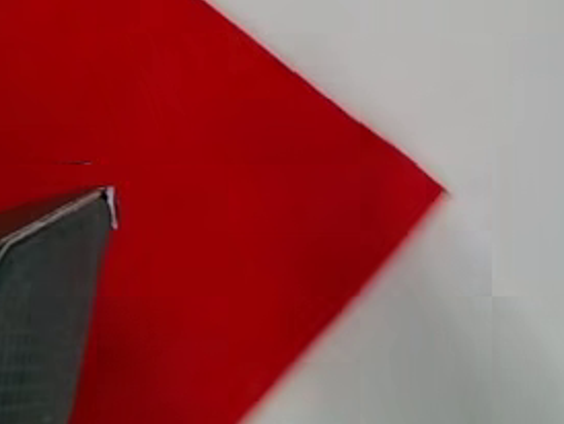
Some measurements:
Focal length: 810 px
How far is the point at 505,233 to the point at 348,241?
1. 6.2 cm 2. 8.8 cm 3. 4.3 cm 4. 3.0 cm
4.
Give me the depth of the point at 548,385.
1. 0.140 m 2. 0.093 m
1.
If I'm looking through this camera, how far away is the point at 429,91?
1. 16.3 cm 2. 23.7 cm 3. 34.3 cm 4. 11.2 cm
1.
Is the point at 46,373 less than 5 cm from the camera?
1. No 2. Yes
1.
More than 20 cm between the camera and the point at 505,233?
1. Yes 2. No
2.
